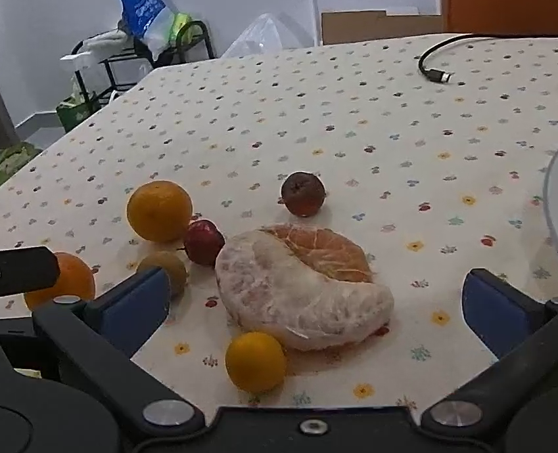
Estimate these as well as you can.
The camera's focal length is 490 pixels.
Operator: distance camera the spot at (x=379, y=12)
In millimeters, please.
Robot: 1547 mm, roughly.
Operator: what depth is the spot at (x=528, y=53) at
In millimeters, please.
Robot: The depth is 404 mm.
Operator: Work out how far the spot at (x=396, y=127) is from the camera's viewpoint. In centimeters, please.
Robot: 34.4 cm from the camera.
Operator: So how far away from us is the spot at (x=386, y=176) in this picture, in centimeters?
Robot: Looks like 30.0 cm.
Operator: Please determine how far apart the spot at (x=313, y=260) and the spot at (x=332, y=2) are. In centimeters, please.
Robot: 160.6 cm or so.
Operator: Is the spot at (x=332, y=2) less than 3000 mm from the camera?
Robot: yes
